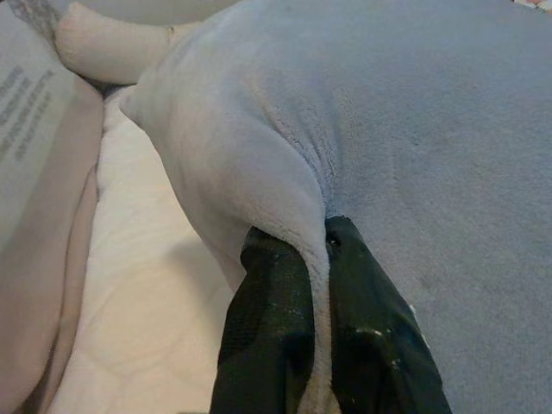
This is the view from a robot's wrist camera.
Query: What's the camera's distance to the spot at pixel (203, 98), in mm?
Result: 121
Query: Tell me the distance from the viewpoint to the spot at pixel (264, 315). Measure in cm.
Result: 6.1
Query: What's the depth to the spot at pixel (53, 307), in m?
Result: 0.377
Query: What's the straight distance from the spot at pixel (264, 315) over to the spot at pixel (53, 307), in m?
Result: 0.408
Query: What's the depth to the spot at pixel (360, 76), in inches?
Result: 4.5
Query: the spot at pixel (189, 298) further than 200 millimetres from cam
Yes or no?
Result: Yes.
